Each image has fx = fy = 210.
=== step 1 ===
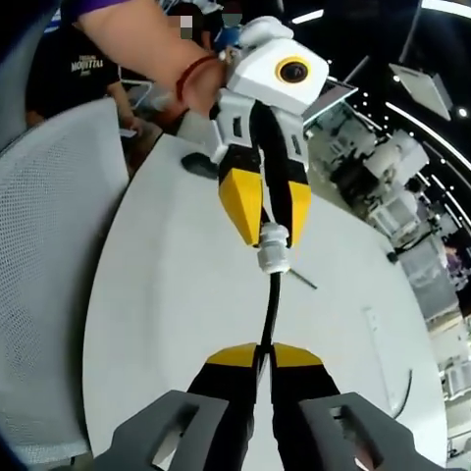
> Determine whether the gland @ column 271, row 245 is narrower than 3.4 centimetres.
Yes.
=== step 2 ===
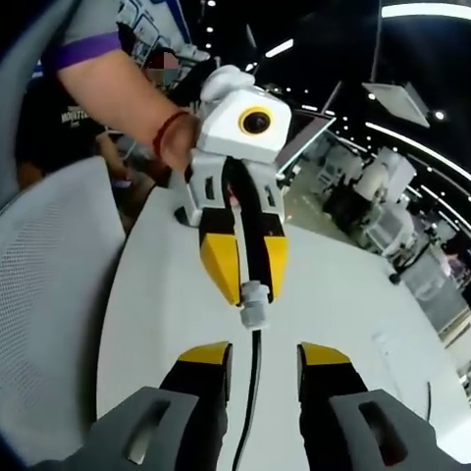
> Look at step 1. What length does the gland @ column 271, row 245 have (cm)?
3.1 centimetres.
